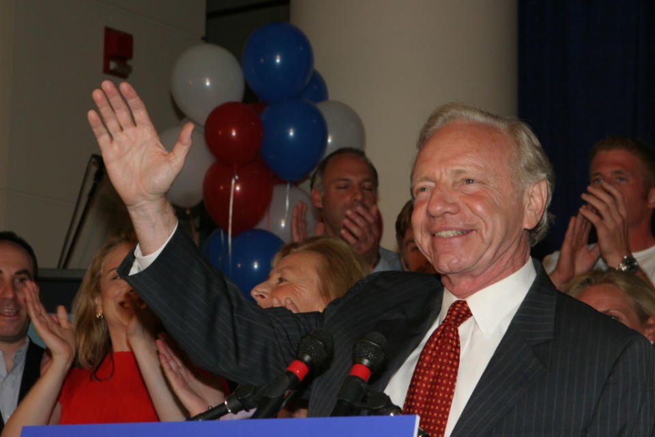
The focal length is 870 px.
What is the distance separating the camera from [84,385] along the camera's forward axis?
10.1ft

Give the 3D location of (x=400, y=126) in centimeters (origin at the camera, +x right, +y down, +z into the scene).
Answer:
(40, -50, 477)

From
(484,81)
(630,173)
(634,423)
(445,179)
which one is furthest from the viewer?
(484,81)

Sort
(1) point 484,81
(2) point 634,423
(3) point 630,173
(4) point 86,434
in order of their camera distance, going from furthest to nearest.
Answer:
1. (1) point 484,81
2. (3) point 630,173
3. (2) point 634,423
4. (4) point 86,434

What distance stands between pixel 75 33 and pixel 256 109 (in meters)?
1.67

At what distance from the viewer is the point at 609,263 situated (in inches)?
135

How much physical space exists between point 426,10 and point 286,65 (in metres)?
0.82

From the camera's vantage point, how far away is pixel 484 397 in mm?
1671

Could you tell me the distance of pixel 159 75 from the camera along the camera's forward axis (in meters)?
6.36

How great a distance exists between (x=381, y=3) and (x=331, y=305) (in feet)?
9.89

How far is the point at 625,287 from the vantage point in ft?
9.14

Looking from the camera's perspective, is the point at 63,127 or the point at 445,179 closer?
the point at 445,179

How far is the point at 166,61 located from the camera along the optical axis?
21.1 feet

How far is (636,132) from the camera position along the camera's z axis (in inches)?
201

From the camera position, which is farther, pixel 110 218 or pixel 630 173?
pixel 110 218

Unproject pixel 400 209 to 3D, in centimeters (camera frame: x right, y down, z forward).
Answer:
(39, -5, 473)

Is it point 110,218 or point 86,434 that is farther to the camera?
point 110,218

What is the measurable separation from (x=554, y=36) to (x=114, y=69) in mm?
2942

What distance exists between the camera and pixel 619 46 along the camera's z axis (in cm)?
518

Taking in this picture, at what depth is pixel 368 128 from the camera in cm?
489

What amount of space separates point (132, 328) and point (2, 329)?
718 mm

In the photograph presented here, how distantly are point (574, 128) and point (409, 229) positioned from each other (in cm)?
194

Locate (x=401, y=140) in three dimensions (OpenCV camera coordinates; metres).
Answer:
(0.40, -0.43, 4.77)
